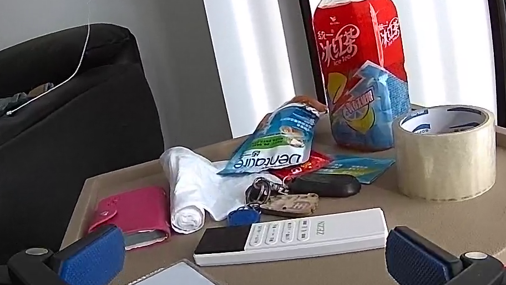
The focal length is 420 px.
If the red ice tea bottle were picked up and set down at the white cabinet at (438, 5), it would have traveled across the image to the right.
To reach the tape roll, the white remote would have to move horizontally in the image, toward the right.
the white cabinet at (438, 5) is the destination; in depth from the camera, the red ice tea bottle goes farther
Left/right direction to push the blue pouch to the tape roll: right.
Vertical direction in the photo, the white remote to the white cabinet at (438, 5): up.
